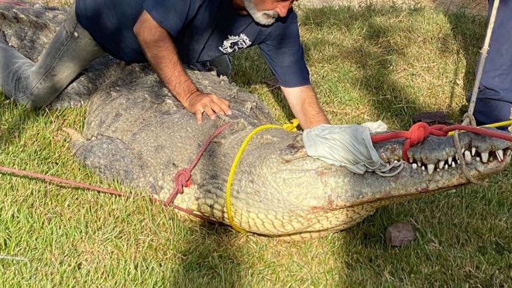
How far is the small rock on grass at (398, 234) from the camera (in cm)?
346.3
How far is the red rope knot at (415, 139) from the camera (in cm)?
291.0
